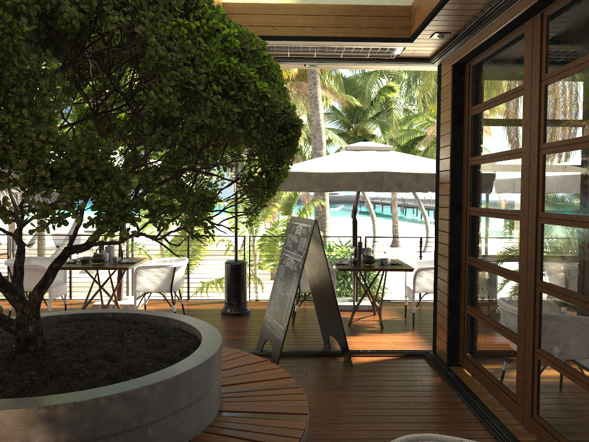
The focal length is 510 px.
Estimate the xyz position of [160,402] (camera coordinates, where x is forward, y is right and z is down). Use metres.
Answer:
(2.13, -0.56, 0.80)

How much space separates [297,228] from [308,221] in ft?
0.94

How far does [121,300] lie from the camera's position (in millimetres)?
7243

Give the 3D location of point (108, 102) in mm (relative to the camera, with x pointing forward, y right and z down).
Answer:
(3670, -1335, -780)

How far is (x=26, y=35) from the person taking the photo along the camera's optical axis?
1.36 metres

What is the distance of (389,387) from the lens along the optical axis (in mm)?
4331

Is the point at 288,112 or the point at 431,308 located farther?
the point at 431,308

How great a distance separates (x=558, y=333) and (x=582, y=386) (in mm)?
363

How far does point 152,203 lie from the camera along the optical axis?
66.8 inches

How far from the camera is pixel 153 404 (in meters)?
2.11

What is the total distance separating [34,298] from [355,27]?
336 cm

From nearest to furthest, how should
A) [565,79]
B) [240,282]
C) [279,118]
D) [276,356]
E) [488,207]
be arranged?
[279,118] < [565,79] < [488,207] < [276,356] < [240,282]

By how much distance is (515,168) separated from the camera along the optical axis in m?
3.76

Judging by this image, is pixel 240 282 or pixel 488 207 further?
pixel 240 282

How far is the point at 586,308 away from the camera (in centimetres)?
285

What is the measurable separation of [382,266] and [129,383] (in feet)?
14.8

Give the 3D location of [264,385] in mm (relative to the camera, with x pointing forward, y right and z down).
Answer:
(2939, -171, 1006)

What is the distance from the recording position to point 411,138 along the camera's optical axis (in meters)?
37.3

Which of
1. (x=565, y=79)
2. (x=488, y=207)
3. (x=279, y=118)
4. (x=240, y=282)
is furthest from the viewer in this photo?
(x=240, y=282)

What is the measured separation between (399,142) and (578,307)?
35.6 m

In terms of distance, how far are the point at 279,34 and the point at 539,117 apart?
2.25 metres

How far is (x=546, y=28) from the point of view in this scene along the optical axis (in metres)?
3.31
